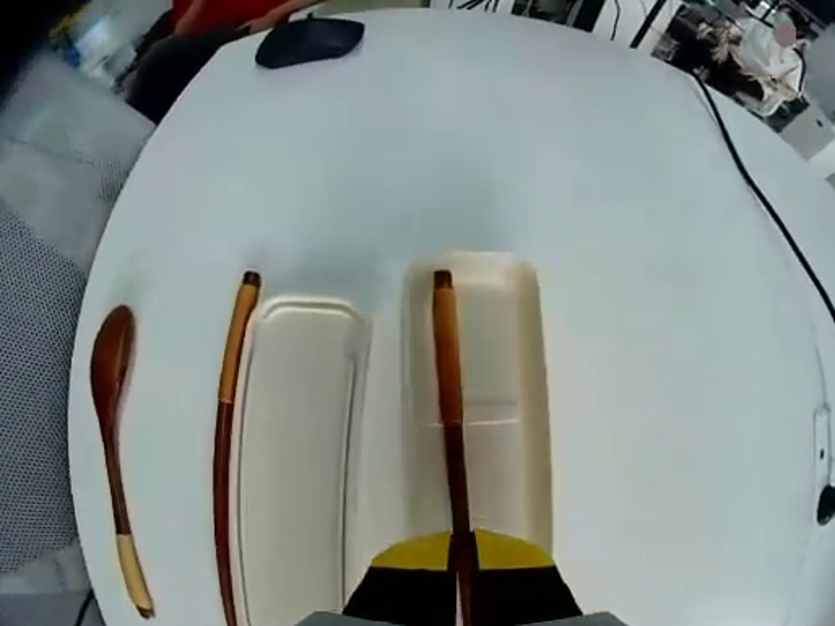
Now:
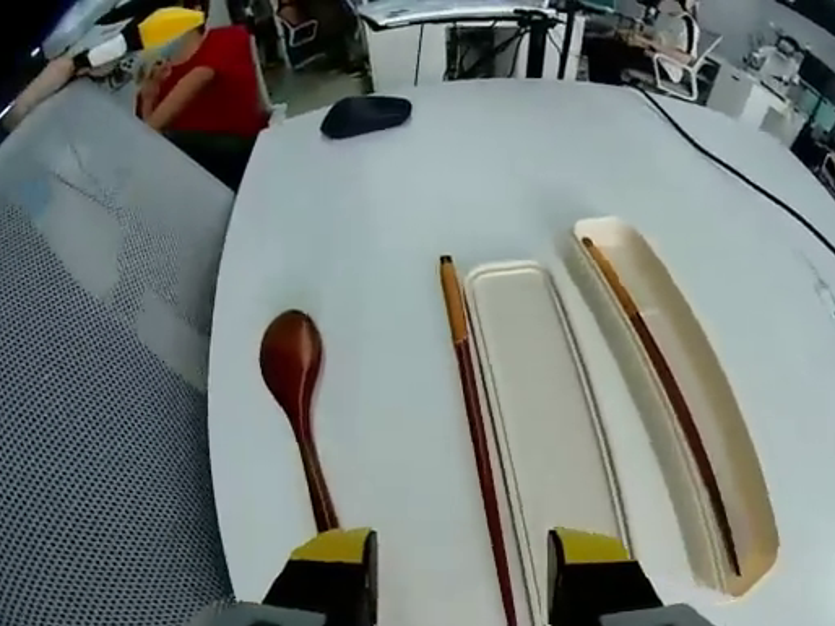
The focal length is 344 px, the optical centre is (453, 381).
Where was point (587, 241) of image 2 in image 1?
[443, 278]
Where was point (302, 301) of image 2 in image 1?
[137, 294]
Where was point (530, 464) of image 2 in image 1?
[259, 555]
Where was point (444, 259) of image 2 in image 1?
[249, 277]
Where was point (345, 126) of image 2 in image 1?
[285, 52]
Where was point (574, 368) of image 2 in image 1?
[337, 473]
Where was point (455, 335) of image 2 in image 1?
[222, 390]
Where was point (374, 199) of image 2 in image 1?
[241, 164]
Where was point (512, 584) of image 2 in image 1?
out of view
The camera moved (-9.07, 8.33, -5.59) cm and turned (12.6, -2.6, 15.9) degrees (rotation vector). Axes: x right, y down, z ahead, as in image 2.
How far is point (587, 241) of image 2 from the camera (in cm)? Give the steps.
Same point in image 1: (443, 278)
Lens distortion: too large to triangulate
Depth ≈ 19.9 cm
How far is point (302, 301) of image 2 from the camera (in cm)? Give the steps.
Same point in image 1: (137, 294)
Lens distortion: too large to triangulate
Depth ≈ 20.1 cm
